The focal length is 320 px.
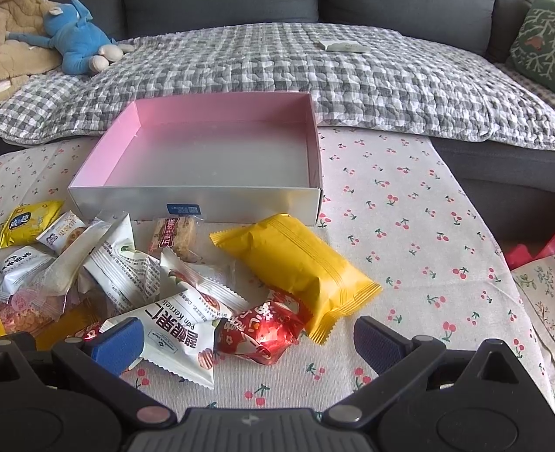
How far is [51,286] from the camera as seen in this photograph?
0.209 m

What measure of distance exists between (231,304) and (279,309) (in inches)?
1.67

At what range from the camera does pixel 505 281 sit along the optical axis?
259 mm

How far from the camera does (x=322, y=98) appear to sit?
434mm

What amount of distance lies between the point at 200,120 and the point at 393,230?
0.299 m

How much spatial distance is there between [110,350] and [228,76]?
0.448m

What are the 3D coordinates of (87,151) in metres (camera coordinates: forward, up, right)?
(0.428, 0.118, -0.287)

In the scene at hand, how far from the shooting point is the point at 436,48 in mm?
713

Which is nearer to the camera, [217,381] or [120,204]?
[217,381]

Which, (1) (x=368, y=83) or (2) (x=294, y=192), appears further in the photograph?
(1) (x=368, y=83)

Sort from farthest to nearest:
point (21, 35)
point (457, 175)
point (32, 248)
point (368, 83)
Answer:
1. point (21, 35)
2. point (457, 175)
3. point (368, 83)
4. point (32, 248)

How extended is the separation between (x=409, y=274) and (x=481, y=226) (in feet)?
0.430

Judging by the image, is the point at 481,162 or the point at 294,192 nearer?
the point at 294,192

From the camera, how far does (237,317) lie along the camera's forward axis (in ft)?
0.682

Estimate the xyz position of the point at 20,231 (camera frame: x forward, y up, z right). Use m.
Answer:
(0.280, -0.002, -0.286)

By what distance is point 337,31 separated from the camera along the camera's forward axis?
69.2 cm

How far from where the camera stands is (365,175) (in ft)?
1.212

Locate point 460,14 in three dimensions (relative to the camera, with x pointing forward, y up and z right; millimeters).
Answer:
(714, 645, 569)

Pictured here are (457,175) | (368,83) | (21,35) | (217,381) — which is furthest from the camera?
(21,35)

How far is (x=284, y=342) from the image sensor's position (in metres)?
0.206

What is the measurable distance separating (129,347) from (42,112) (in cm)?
61.8

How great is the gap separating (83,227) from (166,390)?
0.623 ft

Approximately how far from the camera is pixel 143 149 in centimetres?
39.7
